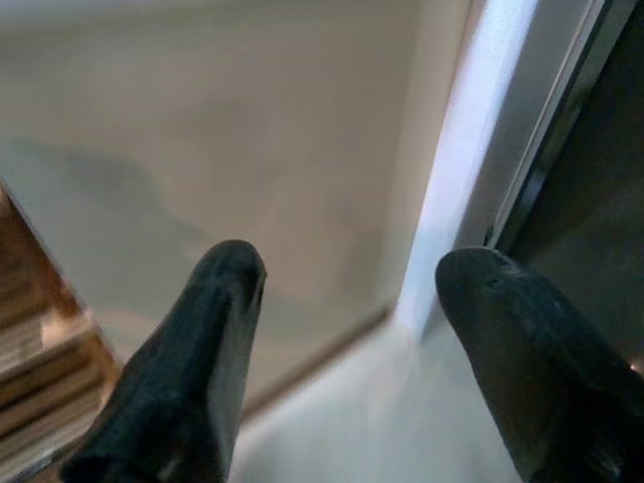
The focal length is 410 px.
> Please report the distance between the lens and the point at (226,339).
6.5 centimetres
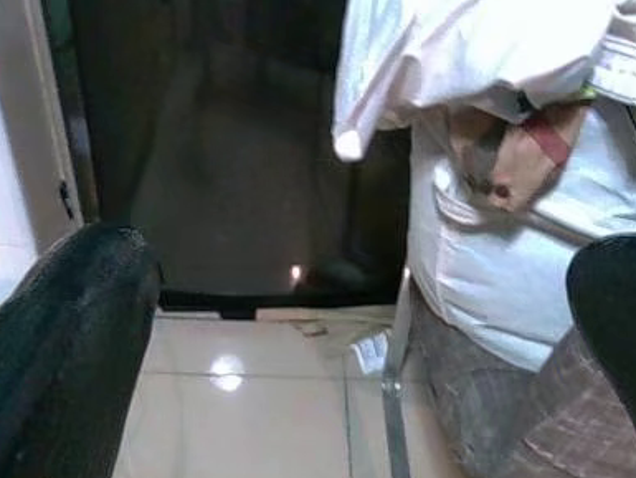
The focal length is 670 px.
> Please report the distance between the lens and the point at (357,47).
54.6 centimetres
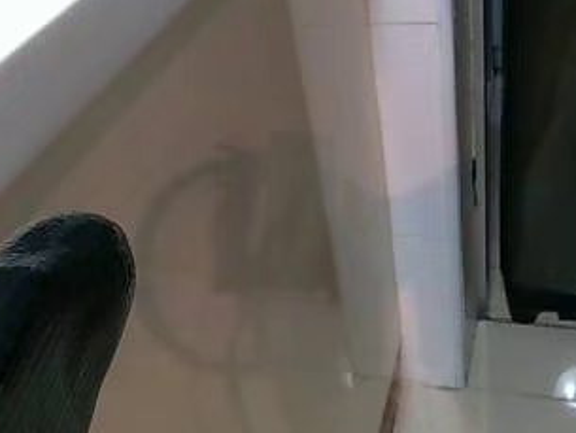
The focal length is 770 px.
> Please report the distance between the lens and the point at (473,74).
78.1 centimetres
